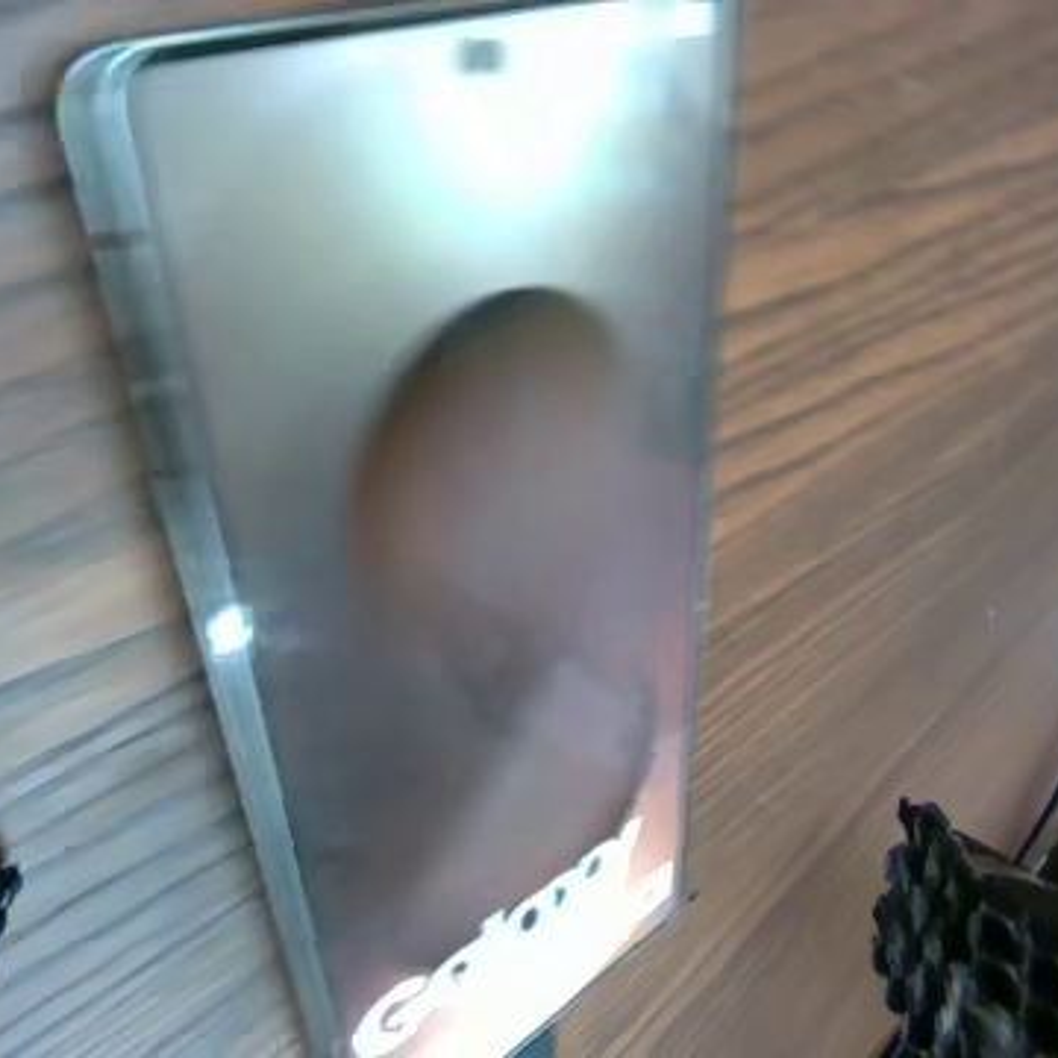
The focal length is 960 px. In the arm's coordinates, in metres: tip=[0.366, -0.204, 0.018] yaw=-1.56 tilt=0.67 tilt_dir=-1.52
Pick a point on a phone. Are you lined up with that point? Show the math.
Phone: at (404, 189)
Going straight down, the gripper lands at: (303, 744)
Offset right in the picture ≈ 0.014 m
Offset up in the picture ≈ 0.062 m
Picture right, in the arm's axes = (cos(yaw), sin(yaw)) = (cos(-1.56), sin(-1.56)) = (0.011, -1.000)
Picture up, in the arm's axes = (-sin(yaw), cos(yaw)) = (1.000, 0.011)
Move = offset right × picture right + offset up × picture up = 0.014 × (0.011, -1.000) + 0.062 × (1.000, 0.011) = (0.062, -0.013) m
Goal = tip + move = (0.366, -0.204) + (0.062, -0.013) = (0.428, -0.217) m
Distance to move = √(0.062² + (-0.013)²) = 0.063 m
Lined up (within 0.02 m)? 0.063 ≥ 0.02, so no
